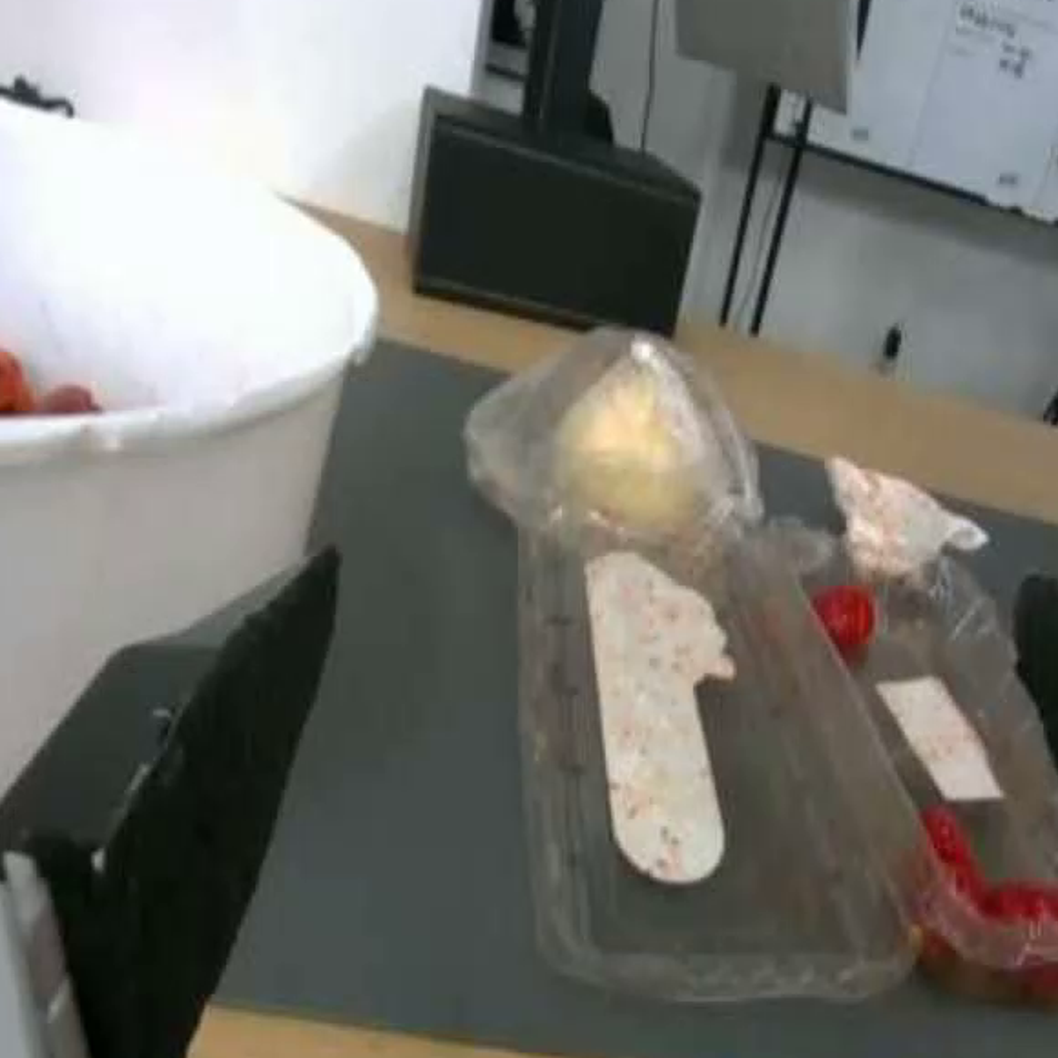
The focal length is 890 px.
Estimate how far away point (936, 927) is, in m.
0.246
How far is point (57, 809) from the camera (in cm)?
7.7
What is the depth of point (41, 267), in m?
0.316
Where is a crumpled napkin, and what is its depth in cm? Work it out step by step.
Position in the image: (889, 515)
Edges: (879, 577), (912, 484)
Span in pixels = √((912 - 879)² + (577 - 484)²) = 99 px
Physical span ≈ 4.8 cm
Distance = focal length · physical span / span in pixels = 890 · 4.8 / 99 = 43.2 cm
